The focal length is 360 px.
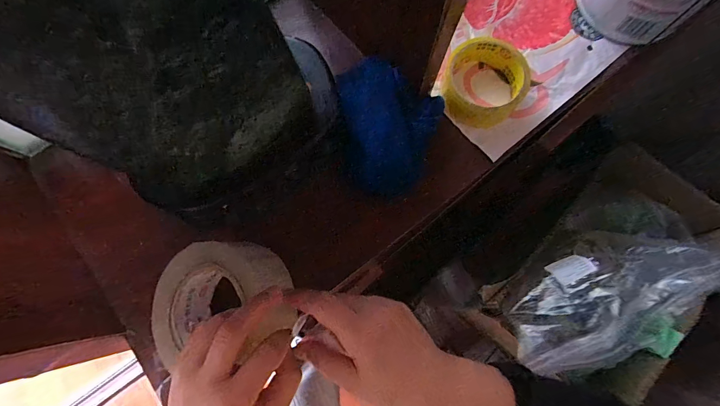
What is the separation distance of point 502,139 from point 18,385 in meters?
1.437

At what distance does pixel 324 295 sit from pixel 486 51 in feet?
1.039

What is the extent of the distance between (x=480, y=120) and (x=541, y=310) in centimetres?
21.4

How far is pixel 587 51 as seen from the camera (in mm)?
424

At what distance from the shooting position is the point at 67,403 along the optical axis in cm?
108.0

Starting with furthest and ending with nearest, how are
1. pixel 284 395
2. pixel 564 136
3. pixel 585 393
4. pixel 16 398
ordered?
pixel 16 398, pixel 564 136, pixel 585 393, pixel 284 395

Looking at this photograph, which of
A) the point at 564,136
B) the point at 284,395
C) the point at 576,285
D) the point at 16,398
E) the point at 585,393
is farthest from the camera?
the point at 16,398

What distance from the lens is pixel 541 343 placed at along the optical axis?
0.365 m

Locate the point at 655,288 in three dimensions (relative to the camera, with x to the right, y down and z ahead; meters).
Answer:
(0.268, 0.078, 0.330)

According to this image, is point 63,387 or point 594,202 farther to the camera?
point 63,387

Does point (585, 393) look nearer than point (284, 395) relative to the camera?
No

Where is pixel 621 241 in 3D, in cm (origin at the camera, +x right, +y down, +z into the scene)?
(30.7, 4.5, 42.7)

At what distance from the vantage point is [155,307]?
32.9cm

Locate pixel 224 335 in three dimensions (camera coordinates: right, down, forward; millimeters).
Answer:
(-97, 94, 259)

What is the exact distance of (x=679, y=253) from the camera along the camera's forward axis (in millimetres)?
365

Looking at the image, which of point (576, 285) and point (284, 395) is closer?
point (284, 395)

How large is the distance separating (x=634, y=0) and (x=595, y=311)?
1.067 ft

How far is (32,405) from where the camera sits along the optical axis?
1.051 m

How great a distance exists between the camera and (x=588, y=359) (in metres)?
0.338

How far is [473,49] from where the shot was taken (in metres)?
0.403

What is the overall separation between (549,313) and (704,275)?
0.145 m

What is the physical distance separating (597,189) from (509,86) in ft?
0.628

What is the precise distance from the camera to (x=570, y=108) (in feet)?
1.397
